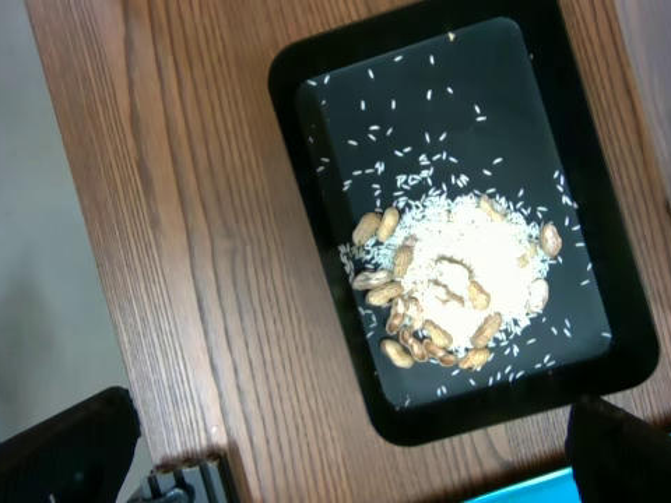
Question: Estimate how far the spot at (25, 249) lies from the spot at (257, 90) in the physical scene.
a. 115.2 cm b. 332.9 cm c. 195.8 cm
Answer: a

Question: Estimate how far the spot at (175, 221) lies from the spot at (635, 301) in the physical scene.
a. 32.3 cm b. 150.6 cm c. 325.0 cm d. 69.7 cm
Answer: a

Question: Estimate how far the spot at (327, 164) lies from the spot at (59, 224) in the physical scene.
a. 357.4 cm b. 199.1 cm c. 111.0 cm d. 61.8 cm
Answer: c

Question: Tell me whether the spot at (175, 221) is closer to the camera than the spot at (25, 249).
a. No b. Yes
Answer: b

